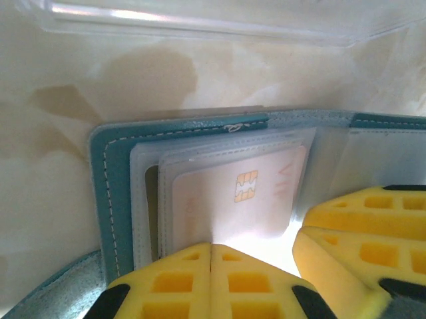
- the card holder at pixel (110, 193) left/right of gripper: Left
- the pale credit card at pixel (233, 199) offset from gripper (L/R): 8mm right
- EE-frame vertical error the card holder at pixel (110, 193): 33mm up
